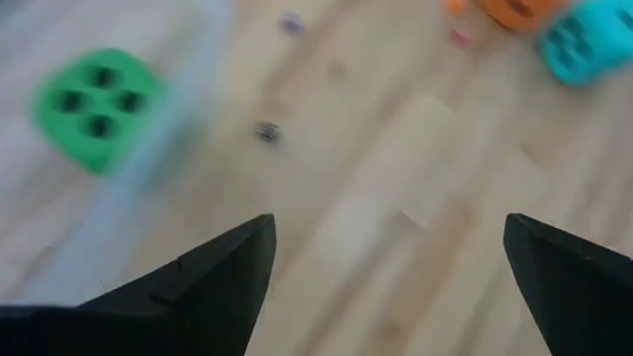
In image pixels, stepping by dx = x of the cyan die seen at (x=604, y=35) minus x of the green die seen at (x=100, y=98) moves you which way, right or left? right
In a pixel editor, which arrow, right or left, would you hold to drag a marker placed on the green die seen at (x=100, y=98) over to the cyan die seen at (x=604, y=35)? right
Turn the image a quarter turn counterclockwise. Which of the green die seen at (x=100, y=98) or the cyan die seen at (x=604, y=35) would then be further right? the green die
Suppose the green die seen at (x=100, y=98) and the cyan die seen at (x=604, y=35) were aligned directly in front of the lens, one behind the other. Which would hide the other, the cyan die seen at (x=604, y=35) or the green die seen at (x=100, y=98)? the green die
